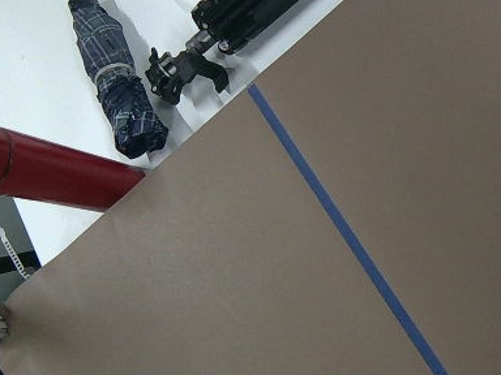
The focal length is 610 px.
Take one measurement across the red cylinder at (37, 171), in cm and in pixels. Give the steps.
True span ≈ 6.1 cm
Endpoints: (30, 198), (46, 141)
Apparent span = √((46 - 30)² + (198 - 141)²) = 59 px
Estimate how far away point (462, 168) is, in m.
0.501
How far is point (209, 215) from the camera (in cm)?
58.9
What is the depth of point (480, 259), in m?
0.484
